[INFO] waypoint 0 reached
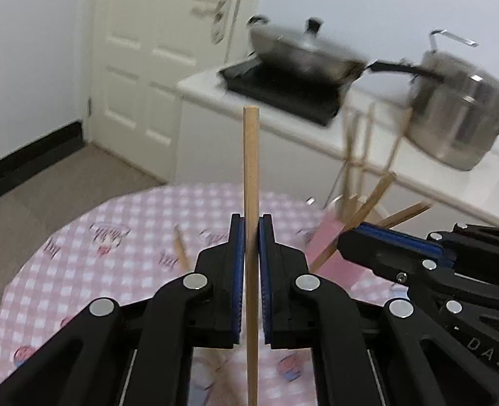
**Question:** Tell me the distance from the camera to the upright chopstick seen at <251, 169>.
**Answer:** 0.117 m.

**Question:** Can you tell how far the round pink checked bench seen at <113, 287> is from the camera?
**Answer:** 0.318 m.

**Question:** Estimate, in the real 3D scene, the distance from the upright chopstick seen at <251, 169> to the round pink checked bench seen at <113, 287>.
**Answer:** 0.280 m.

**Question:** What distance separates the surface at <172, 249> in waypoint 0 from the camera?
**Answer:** 0.384 m.

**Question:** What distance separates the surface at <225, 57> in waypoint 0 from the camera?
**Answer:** 1.042 m.

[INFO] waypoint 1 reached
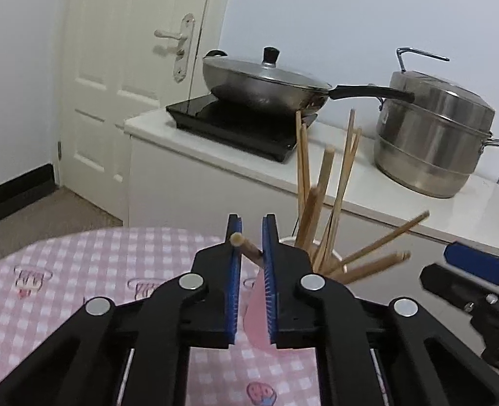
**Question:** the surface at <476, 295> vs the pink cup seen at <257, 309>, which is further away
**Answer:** The pink cup seen at <257, 309>.

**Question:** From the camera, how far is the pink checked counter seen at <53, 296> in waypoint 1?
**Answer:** 0.284 m.

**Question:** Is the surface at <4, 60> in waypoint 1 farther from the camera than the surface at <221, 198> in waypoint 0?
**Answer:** Yes.

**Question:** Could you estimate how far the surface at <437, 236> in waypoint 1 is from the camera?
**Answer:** 0.465 m.

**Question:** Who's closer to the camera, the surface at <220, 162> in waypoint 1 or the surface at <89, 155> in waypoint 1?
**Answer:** The surface at <220, 162> in waypoint 1.

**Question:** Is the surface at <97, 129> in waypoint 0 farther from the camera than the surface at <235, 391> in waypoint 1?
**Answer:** Yes.

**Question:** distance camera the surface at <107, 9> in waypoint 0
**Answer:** 1.120 m.

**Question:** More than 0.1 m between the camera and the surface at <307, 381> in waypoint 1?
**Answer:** Yes.

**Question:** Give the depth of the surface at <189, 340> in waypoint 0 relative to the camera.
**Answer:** 0.074 m.

